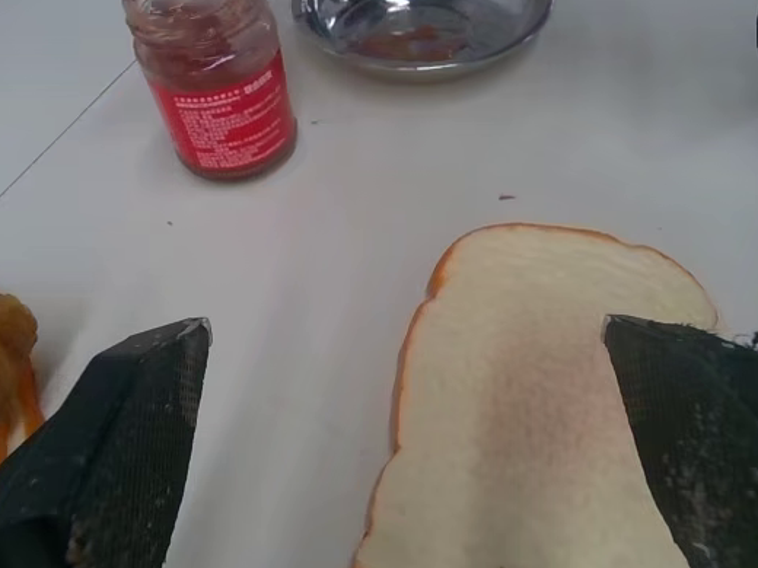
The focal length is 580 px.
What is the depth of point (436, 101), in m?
0.28
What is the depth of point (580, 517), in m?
0.15
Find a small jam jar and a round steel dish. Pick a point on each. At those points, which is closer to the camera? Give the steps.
Small jam jar: at (209, 56), depth ≈ 20.8 cm
Round steel dish: at (433, 5), depth ≈ 33.4 cm
Compare the depths: 20.8 < 33.4
Closer to the camera: small jam jar
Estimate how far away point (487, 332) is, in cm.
19.0
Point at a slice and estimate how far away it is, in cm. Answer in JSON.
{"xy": [513, 514], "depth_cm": 15.6}
